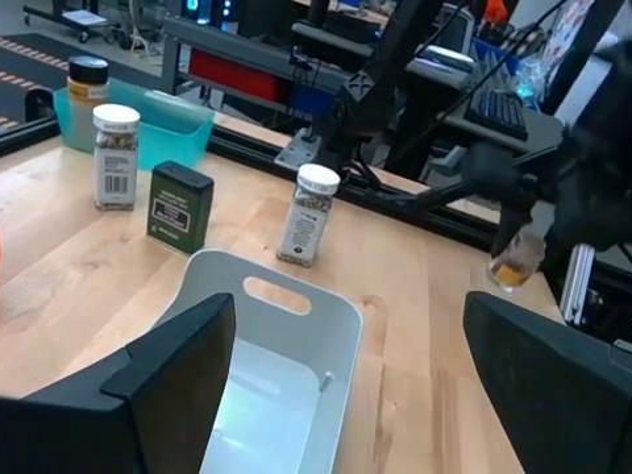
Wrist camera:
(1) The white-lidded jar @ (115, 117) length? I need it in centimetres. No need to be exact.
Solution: 11cm
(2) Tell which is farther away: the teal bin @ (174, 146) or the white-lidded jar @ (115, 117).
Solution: the teal bin
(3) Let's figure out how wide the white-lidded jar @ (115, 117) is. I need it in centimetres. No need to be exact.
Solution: 4cm
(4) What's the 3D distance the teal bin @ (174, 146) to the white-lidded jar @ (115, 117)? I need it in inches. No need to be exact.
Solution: 5in
